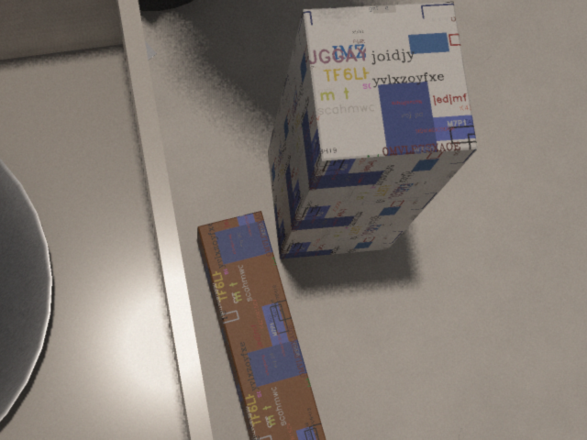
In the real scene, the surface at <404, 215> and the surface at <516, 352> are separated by 14 centimeters, point to point.
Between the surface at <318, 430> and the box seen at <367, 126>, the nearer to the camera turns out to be the box seen at <367, 126>.
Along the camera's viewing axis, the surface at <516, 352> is 63 centimeters out.
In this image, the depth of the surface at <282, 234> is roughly 61 centimeters.
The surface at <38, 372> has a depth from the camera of 60 centimeters.
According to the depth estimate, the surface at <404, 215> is 55 centimeters from the camera.
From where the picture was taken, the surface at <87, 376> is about 60 centimeters away.
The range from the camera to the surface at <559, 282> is 65 centimeters.
